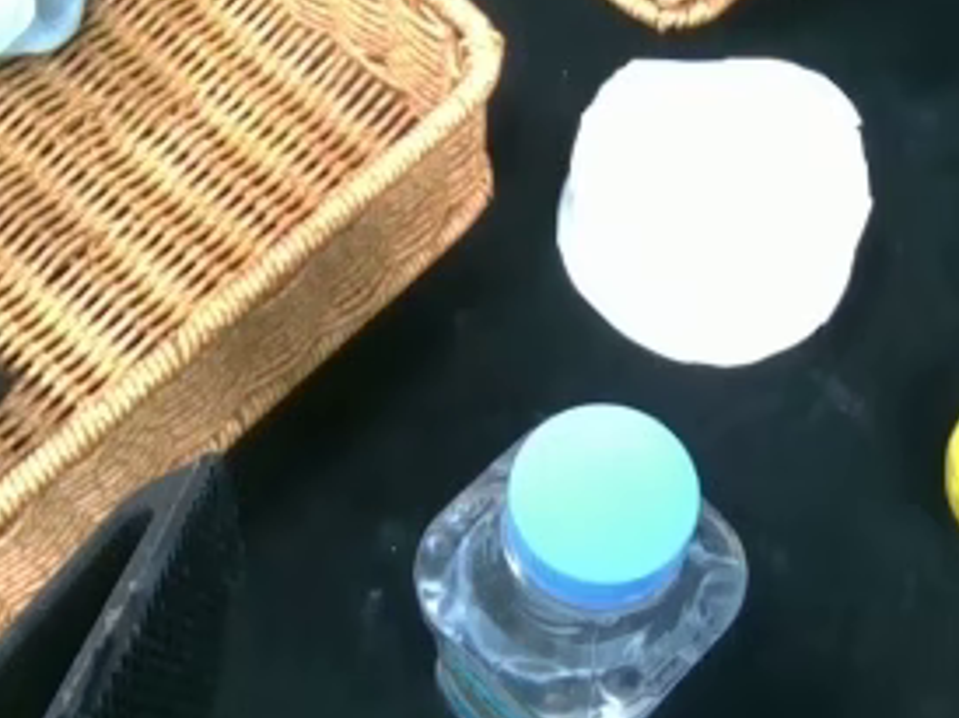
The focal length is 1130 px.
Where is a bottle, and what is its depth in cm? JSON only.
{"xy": [579, 565], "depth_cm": 18.0}
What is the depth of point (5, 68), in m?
0.37
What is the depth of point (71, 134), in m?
0.36
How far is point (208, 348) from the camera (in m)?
0.29
